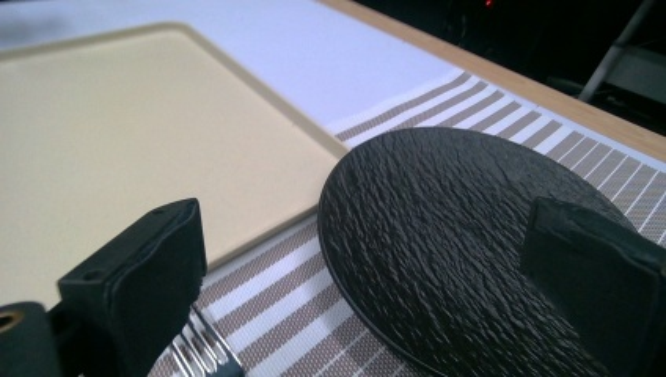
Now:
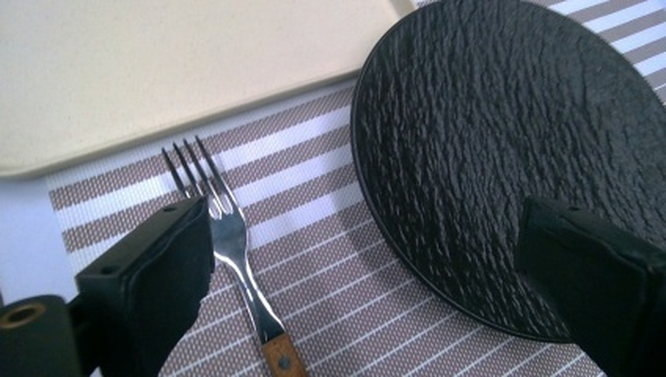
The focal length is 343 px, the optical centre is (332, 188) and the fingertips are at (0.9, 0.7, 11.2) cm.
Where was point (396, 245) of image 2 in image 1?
[394, 344]
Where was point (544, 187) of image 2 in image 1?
[509, 256]
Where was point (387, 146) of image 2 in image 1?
[358, 258]
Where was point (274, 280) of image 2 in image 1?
out of view
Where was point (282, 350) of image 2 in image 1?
out of view
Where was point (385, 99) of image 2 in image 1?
[345, 220]
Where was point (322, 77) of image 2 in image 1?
[287, 218]
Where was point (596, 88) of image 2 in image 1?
[511, 170]
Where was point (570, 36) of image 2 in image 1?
[474, 141]
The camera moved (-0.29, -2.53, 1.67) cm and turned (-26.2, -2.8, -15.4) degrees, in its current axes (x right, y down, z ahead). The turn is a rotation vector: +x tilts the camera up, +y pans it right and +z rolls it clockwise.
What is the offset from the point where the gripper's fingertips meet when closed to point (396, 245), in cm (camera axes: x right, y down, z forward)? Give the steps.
In image 1: (394, 344)
Lens distortion: small
Without the rotation = (394, 344) rotated by (26.2, 2.8, 15.4) degrees = (385, 191)
Parallax in y = 191 - 245 = -54 px
Pixels from centre = 191 - 188 = 3 px
Depth = (focal length · move down - pixels from centre · move ahead) / parallax = (343 · (-2.53) - 3 · 1.67) / (-54) = (-867.79 - 5.01) / (-54) = -872.8 / (-54) = 16.2 cm
Right of the camera = (x - centre x) · depth / focal length = (396 - 332) · 16.2 / 343 = 3.0 cm
Down from the camera = (y - centre y) · depth / focal length = (245 - 188) · 16.2 / 343 = 2.7 cm
Offset = (right, down, depth) - fingertips = (3.0, 2.7, 16.2) - (0.9, 0.7, 11.2) = (2.1, 2.0, 5.0) cm
If I closed now, would that point be between the fingertips? no
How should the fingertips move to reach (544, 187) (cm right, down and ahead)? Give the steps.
In image 1: (509, 256)
Lens distortion: small
Without the rotation = (509, 256) rotated by (26.2, 2.8, 15.4) degrees = (524, 146)
Parallax in y = 146 - 187 = -41 px
Pixels from centre = 146 - 188 = -42 px
Depth = (focal length · move down - pixels from centre · move ahead) / parallax = (343 · (-2.53) - (-42) · 1.67) / (-41) = (-867.79 - (-70.14)) / (-41) = -797.65 / (-41) = 19.5 cm
Right of the camera ≈ 12.2 cm
Down from the camera ≈ 0.0 cm
Offset = (right, down, depth) - fingertips = (12.2, 0.0, 19.5) - (0.9, 0.7, 11.2) = (11.3, -0.7, 8.3) cm
If I closed now, would that point be between the fingertips? no
